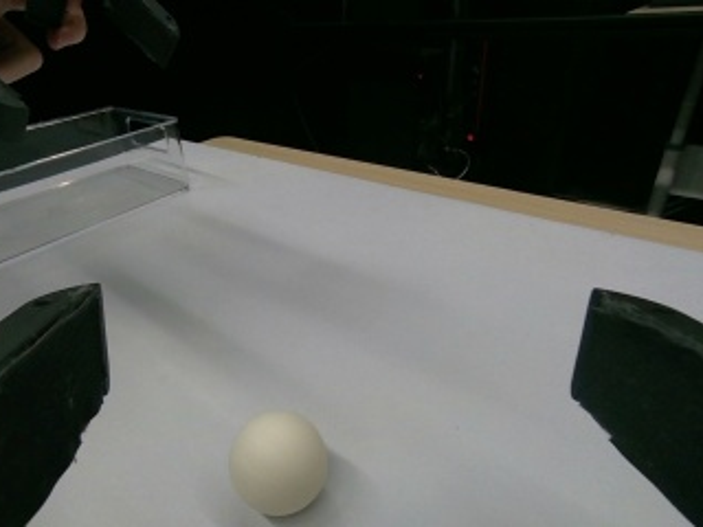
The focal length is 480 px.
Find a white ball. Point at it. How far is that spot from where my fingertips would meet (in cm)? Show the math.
Where the fingertips would meet: pixel (329, 291), depth: about 11.2 cm
White ball: pixel (280, 451), depth: about 18.1 cm
Forward = object depth - fingertip depth = 18.1 - 11.2 = 6.9 cm
Right of the fingertips: about -1.3 cm
Down from the fingertips: about 6.5 cm
Distance = sqrt(forward^2 + right^2 + down^2) = sqrt(6.9^2 + (-1.3)^2 + 6.5^2) = 9.6 cm
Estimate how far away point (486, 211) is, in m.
0.419
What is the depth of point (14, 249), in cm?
42.3
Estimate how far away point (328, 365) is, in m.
0.271
